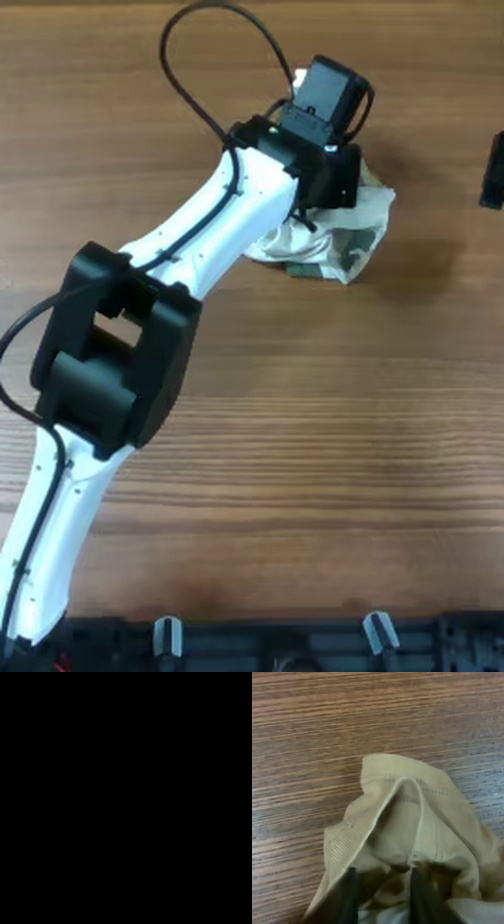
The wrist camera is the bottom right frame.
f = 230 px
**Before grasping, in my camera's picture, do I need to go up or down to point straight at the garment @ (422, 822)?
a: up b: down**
a: up

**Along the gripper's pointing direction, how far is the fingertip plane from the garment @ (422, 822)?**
1.0cm

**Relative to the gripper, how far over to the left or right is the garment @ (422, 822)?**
right by 1.6cm

